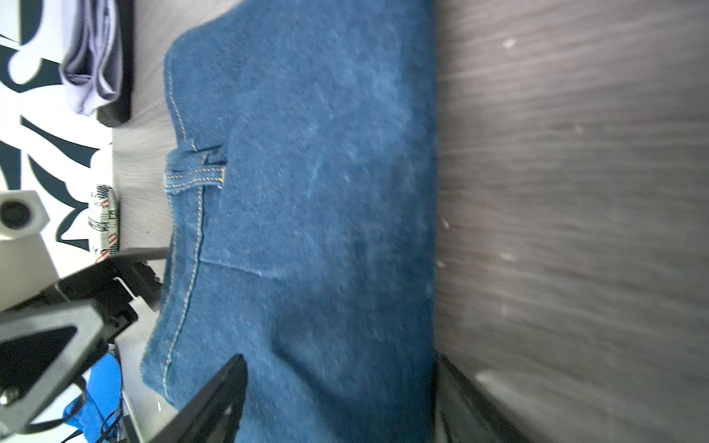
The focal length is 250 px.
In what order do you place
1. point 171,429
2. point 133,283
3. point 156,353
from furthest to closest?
point 133,283
point 156,353
point 171,429

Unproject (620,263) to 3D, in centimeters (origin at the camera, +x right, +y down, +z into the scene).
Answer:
(7.4, 0.9, 6.5)

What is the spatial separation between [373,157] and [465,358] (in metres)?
0.074

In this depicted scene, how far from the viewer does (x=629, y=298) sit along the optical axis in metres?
0.064

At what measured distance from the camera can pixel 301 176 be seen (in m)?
0.097

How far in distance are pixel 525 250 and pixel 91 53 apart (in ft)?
1.807

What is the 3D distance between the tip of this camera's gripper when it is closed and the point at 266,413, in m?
0.044

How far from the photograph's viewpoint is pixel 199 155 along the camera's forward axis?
16.2 cm

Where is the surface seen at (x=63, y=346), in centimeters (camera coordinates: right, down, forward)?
(-16.2, 6.7, 14.5)

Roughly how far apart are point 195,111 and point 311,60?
11.3 cm

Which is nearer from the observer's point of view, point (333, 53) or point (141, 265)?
point (333, 53)

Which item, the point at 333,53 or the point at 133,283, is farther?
the point at 133,283

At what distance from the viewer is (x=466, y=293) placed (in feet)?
0.291

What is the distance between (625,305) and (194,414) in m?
0.116

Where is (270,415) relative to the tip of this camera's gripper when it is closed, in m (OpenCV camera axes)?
(-0.028, 0.027, 0.013)

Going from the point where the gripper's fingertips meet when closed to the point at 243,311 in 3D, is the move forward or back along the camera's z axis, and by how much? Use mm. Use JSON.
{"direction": "forward", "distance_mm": 24}

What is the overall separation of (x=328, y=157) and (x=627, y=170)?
83 millimetres

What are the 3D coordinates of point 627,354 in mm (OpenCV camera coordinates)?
(75, 32, 64)

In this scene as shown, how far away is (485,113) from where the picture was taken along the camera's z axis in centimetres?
8.2

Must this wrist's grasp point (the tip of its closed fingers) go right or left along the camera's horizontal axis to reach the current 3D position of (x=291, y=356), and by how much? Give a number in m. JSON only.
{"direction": "left", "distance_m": 0.019}

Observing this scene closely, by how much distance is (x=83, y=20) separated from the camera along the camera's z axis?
343mm

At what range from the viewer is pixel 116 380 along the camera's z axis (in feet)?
1.611

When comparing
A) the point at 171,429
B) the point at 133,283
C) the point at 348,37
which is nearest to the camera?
the point at 171,429

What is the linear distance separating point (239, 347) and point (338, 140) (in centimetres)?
10.1

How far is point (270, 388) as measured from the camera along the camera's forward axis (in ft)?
0.352

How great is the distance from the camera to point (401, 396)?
0.083 meters
